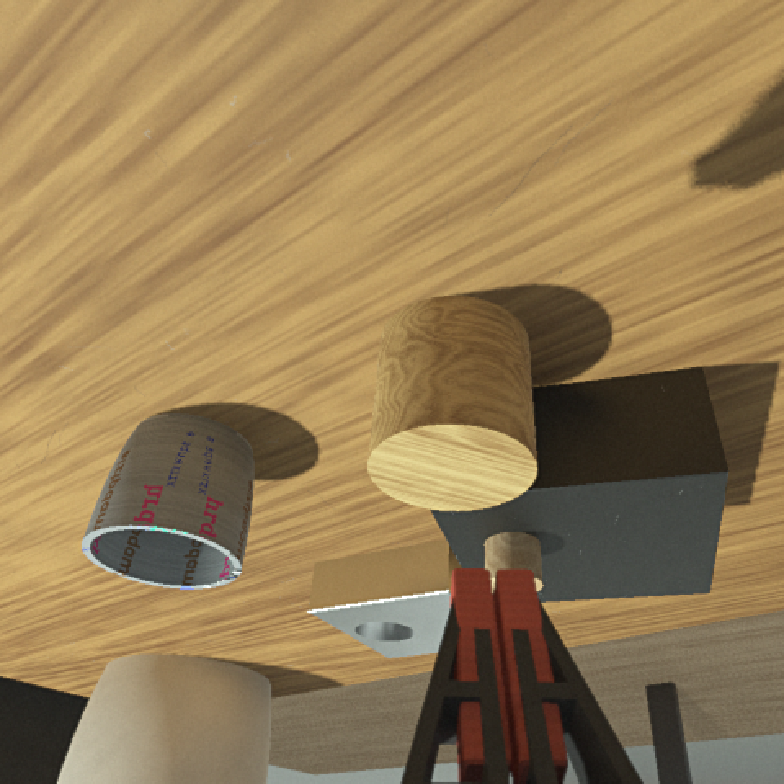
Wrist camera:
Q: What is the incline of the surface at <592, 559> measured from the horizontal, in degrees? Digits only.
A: 0
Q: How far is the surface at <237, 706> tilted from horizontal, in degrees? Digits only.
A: 82
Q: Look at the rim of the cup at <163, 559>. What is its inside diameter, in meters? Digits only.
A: 0.052
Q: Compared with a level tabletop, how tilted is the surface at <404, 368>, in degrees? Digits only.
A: 90
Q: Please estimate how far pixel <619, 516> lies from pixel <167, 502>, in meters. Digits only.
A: 0.157
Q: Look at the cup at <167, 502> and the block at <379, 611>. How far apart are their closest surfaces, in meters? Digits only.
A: 0.092
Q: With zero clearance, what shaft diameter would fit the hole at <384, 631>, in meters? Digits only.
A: 0.033
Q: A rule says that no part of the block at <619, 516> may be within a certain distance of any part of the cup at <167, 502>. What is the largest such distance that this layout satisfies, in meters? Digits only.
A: 0.075
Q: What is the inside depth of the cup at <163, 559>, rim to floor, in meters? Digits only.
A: 0.045
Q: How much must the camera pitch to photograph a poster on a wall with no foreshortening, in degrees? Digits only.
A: 36
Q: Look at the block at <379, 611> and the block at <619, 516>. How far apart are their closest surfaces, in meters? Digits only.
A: 0.026
